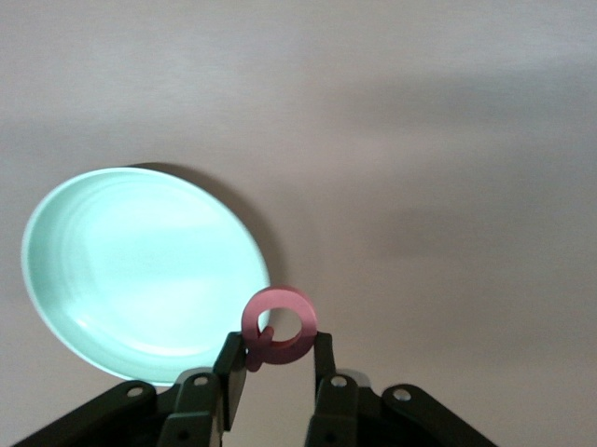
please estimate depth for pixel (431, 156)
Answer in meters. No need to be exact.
0.27
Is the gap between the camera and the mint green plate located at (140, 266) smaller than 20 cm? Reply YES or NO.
NO.
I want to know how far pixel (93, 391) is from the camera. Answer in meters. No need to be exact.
0.37
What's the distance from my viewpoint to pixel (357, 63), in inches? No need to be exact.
10
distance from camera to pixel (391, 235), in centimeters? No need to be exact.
29
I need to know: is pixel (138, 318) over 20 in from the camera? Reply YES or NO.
NO.
